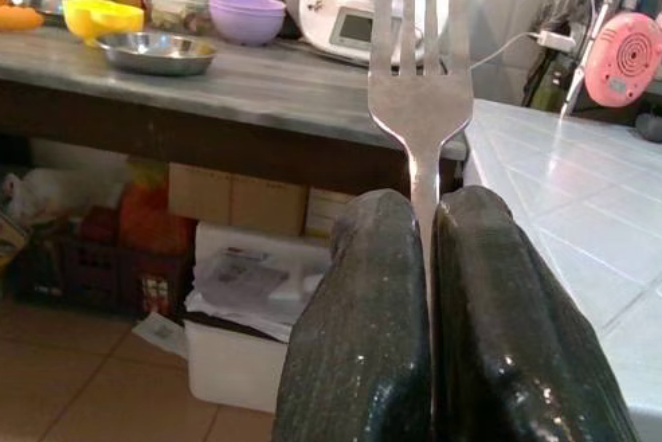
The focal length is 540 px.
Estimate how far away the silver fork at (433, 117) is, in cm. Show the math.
True span ≈ 2.1 cm
Opposite edges: (372, 117), (470, 117)
Apparent span = 470 - 372 = 98 px
Depth = focal length × true span / apparent span = 540 × 2.1 / 98 = 11.6 cm
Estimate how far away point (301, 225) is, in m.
1.221
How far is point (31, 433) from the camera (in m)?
0.974
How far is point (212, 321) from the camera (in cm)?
99.3
